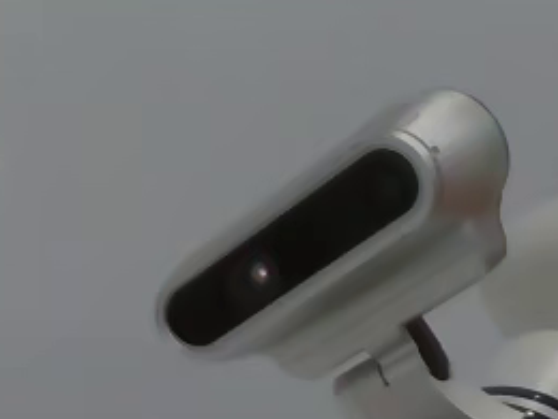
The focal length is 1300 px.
The estimated depth of pixel [432, 5] from the camera is 772 millimetres.
Pixel [316, 37] has a depth from the camera of 771 millimetres.
The segment joining pixel [316, 37] and pixel [432, 5] has a length of 68 millimetres.
Pixel [357, 35] lies at roughly 771 millimetres from the camera.
